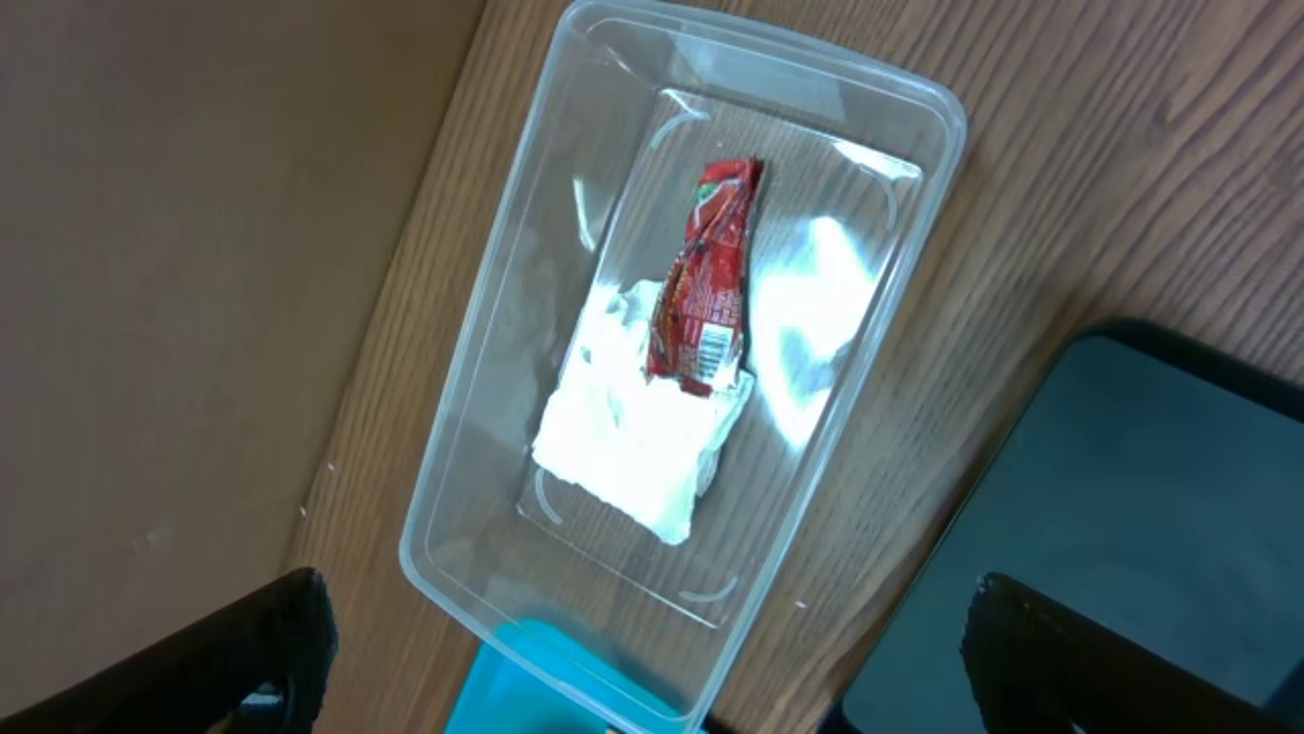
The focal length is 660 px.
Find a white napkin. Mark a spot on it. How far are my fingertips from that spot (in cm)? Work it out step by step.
Where the fingertips would meet: at (644, 607), depth ≈ 9.5 cm
White napkin: at (632, 435), depth ≈ 40.2 cm
Ahead = object depth − fingertip depth = 40.2 − 9.5 = 30.7 cm
Right of the fingertips ≈ -0.8 cm
Down from the fingertips ≈ 0.8 cm
Distance = √(ahead² + right² + down²) = √(30.7² + (-0.8)² + 0.8²) = 30.7 cm
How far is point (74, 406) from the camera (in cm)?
33.5
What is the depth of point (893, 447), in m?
0.356
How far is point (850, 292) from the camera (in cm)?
35.6
